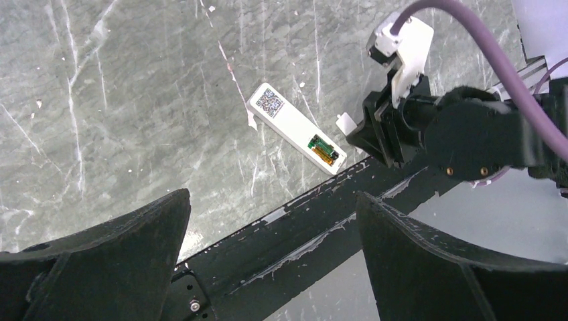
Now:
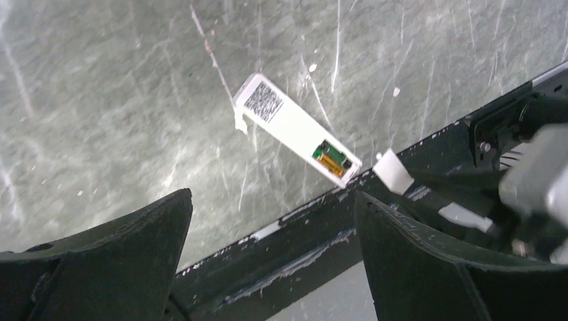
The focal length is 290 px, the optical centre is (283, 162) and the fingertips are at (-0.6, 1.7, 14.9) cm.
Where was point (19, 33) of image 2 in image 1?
[109, 54]
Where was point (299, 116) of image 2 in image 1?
[296, 114]
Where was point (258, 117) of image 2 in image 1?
[266, 112]
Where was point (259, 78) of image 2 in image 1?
[265, 85]
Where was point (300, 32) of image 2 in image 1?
[291, 60]
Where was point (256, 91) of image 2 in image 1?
[264, 94]
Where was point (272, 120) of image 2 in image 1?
[276, 116]
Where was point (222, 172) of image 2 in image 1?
[238, 161]
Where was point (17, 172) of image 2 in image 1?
[88, 150]
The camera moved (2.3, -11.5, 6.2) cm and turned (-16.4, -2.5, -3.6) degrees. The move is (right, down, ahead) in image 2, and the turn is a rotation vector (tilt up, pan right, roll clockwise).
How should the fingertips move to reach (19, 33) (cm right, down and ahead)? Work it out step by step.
Match in image 1: (109, 54)
Lens distortion: small
Corrected for the turn = (109, 54) rotated by (16.4, 2.5, 3.6) degrees = (108, -63)
Parallax in y = -63 - 33 = -96 px
Pixels from centre = -63 - 162 = -225 px
Depth = (focal length * move down - pixels from centre * move ahead) / parallax = (290 * (-11.5) - (-225) * 6.2) / (-96) = (-3335 - (-1395)) / (-96) = -1940 / (-96) = 20.2 cm
Right of the camera: about -18.6 cm
Down from the camera: about -9.1 cm
From the fingertips = (right, down, depth) - fingertips = (-18.6, -9.1, 20.2) - (-0.6, 1.7, 14.9) = (-18.0, -10.8, 5.3) cm
Would the fingertips close on that exact spot? no
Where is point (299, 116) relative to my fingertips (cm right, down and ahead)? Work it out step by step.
Match in image 1: (296, 114)
Lens distortion: small
Corrected for the turn = (296, 114) rotated by (16.4, 2.5, 3.6) degrees = (317, 23)
Parallax in y = 23 - 116 = -93 px
Pixels from centre = 23 - 162 = -139 px
Depth = (focal length * move down - pixels from centre * move ahead) / parallax = (290 * (-11.5) - (-139) * 6.2) / (-93) = (-3335 - (-861.8)) / (-93) = -2473.2 / (-93) = 26.6 cm
Right of the camera = (x - centre x) * depth / focal length = (299 - 283) * 26.6 / 290 = 1.5 cm
Down from the camera = (y - centre y) * depth / focal length = (116 - 162) * 26.6 / 290 = -4.2 cm
From the fingertips = (right, down, depth) - fingertips = (1.5, -4.2, 26.6) - (-0.6, 1.7, 14.9) = (2.1, -5.9, 11.7) cm
Would the fingertips close on that exact spot? no
